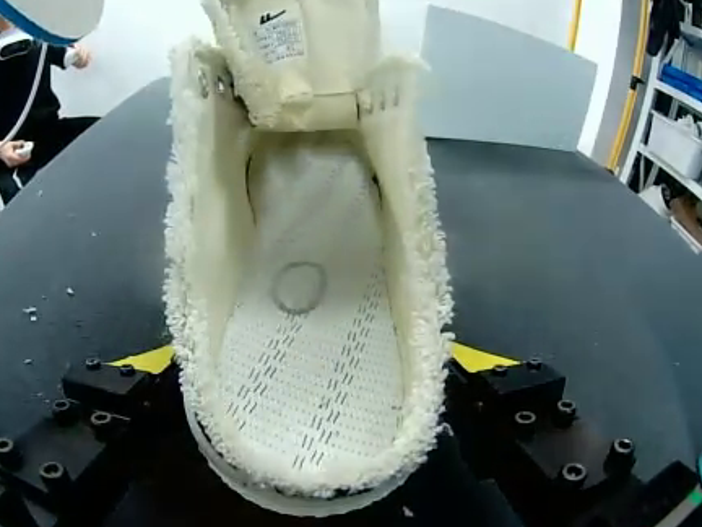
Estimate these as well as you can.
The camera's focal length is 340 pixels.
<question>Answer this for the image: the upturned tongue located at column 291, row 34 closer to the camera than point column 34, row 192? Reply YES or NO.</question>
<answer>YES</answer>
